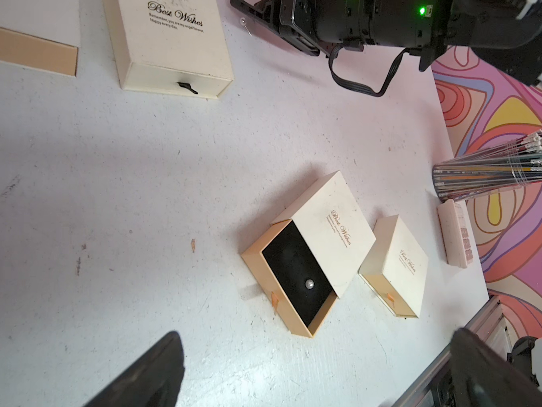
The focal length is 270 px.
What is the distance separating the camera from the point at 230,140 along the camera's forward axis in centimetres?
26.4

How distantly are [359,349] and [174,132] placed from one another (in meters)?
0.288

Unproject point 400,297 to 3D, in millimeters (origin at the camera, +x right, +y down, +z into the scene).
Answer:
(159, 108, 310)

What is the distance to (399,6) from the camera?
0.197m

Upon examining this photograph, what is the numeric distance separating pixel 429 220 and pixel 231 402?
423 millimetres

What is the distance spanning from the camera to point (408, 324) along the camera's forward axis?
14.34 inches

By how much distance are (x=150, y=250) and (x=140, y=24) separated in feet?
0.484

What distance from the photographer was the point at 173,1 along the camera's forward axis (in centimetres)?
21.7

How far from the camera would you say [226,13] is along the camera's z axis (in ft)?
0.956

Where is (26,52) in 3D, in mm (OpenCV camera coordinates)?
(-141, -84, 180)

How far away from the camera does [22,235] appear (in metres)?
0.177

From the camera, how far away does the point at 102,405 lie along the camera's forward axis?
74 mm

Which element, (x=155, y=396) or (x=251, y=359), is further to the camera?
(x=251, y=359)

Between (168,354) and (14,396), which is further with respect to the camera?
(14,396)

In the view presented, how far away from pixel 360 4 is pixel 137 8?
0.170 meters

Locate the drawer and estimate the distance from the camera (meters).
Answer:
(257, 256), 0.232 meters

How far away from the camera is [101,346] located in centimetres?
18.5

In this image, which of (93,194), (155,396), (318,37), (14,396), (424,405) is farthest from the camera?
(424,405)

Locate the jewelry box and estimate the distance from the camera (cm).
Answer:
(322, 218), 26.6 cm
